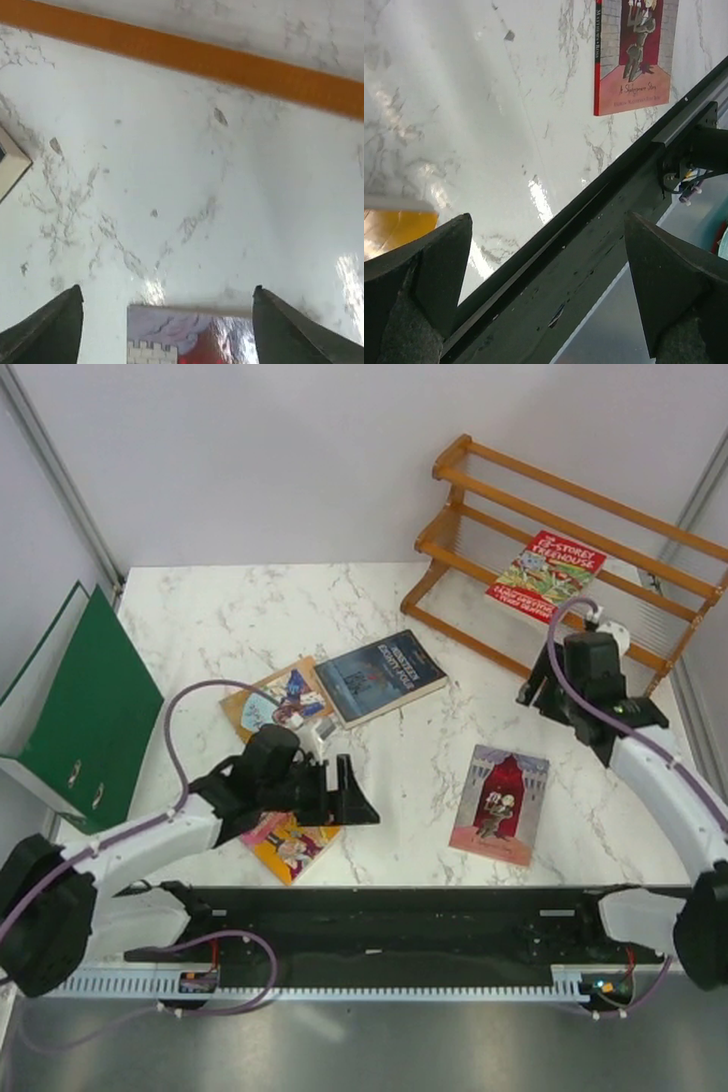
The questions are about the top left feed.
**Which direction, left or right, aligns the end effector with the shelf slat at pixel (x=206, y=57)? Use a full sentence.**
Measured against the claw, the shelf slat at pixel (x=206, y=57) lies right.

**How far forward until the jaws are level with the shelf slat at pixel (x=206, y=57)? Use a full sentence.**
The shelf slat at pixel (x=206, y=57) lies ahead of the gripper tips, along the gripper axis, by 177 mm.

